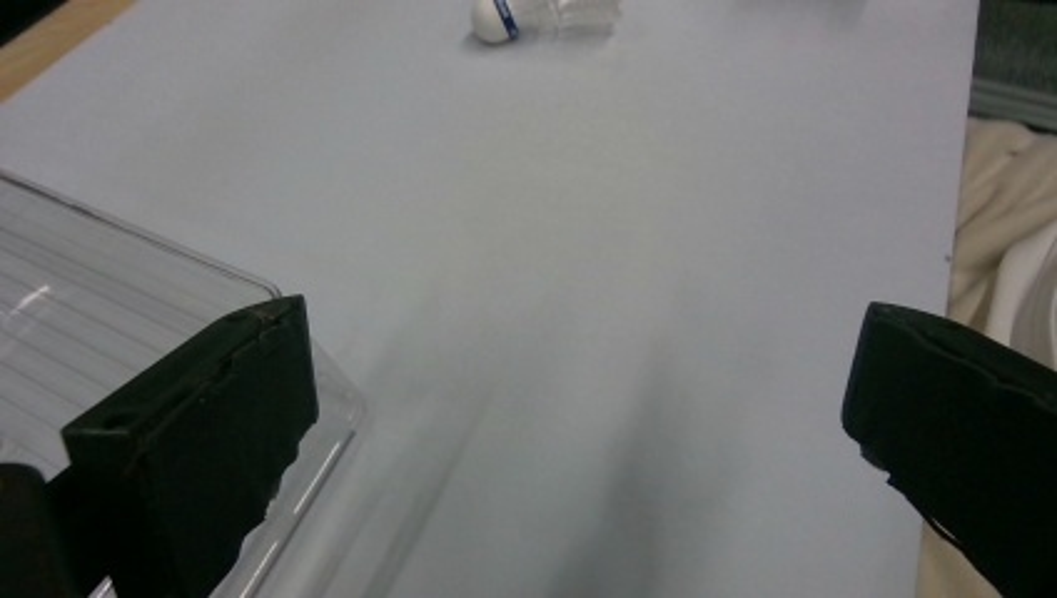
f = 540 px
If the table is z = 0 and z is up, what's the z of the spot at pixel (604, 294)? 0.0 cm.
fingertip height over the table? 9.4 cm.
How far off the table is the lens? 19.6 cm.
